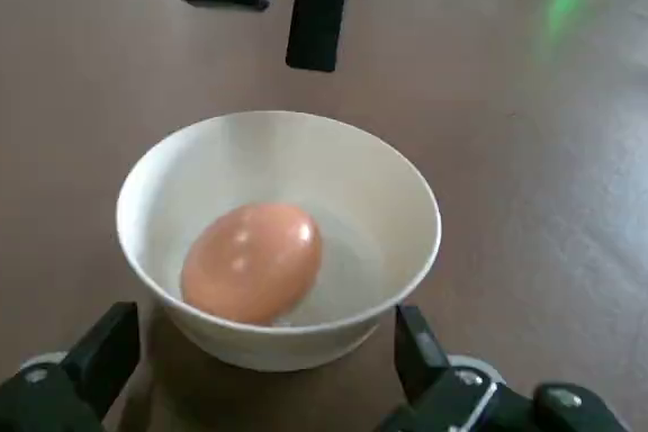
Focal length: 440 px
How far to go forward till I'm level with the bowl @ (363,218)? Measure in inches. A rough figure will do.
About 2 in.
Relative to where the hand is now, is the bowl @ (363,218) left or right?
Right.
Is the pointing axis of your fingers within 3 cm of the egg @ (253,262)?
Yes.
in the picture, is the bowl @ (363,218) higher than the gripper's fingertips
Yes.
